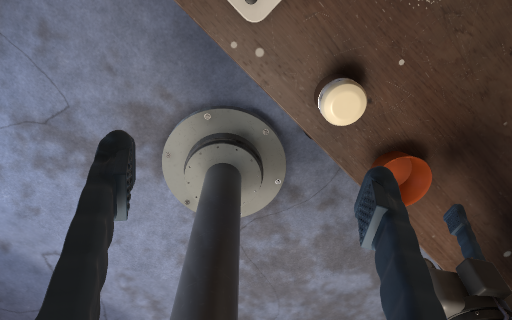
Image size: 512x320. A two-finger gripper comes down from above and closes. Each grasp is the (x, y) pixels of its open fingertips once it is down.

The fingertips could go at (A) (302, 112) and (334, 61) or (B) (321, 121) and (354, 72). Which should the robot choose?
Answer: B

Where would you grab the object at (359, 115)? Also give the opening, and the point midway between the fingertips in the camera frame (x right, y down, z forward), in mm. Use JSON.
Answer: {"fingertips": [[317, 120], [361, 75]], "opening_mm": 83, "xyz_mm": [116, -85, 435]}

